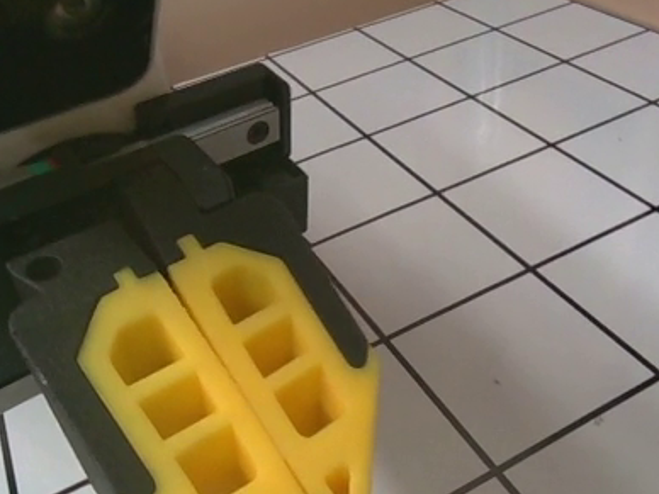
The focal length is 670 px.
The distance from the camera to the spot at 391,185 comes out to 482 mm.
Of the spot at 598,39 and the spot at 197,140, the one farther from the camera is the spot at 598,39.
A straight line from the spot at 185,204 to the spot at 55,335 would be 35 mm long.
